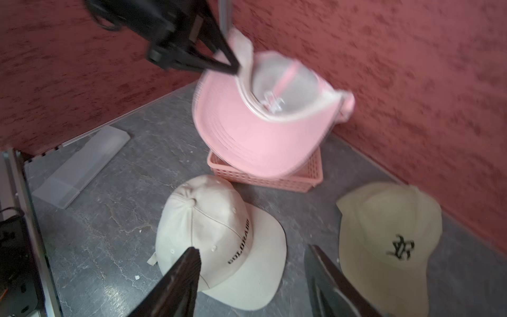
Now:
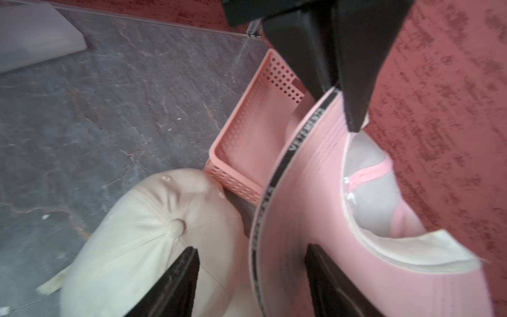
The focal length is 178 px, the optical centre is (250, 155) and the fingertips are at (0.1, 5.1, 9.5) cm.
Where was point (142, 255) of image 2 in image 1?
[179, 219]
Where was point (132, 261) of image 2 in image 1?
[175, 223]
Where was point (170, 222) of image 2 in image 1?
[188, 201]
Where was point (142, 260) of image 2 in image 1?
[179, 221]
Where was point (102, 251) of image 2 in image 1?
[163, 225]
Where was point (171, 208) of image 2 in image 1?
[187, 195]
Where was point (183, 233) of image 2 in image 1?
[196, 204]
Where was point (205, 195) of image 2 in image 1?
[205, 184]
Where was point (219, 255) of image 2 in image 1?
[221, 211]
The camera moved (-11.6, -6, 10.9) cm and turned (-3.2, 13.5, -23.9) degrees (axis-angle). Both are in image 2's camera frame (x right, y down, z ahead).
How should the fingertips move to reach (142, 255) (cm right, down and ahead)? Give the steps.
Same point in image 1: (179, 219)
Lens distortion: small
With the camera's turn undone = (179, 219) rotated by (3.2, -13.5, 23.9) degrees = (105, 169)
Parallax in y = 169 − 255 = -86 px
Pixels from centre = 169 − 155 = 14 px
Depth = (focal length × move down − pixels from centre × move ahead) ÷ parallax = (178 × (-6) − 14 × 10.9) ÷ (-86) = (-1068 − 152.6) ÷ (-86) = -1220.6 ÷ (-86) = 14.2 cm
Right of the camera ≈ -8.6 cm
Down from the camera ≈ 7.4 cm
From the fingertips = (right, down, depth) − fingertips = (-8.6, 7.4, 14.2) − (0.1, 5.1, 9.5) = (-8.7, 2.3, 4.7) cm
Would the fingertips close on that exact spot? no
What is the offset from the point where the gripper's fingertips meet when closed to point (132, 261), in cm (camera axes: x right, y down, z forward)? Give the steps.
Same point in image 1: (175, 223)
Lens distortion: small
With the camera's turn undone = (175, 223) rotated by (3.2, -13.5, 23.9) degrees = (98, 171)
Parallax in y = 171 − 261 = -90 px
Pixels from centre = 171 − 155 = 16 px
Depth = (focal length × move down − pixels from centre × move ahead) ÷ parallax = (178 × (-6) − 16 × 10.9) ÷ (-90) = (-1068 − 174.4) ÷ (-90) = -1242.4 ÷ (-90) = 13.8 cm
Right of the camera ≈ -9.2 cm
Down from the camera ≈ 7.7 cm
From the fingertips = (right, down, depth) − fingertips = (-9.2, 7.7, 13.8) − (0.1, 5.1, 9.5) = (-9.3, 2.6, 4.3) cm
Would the fingertips close on that exact spot? no
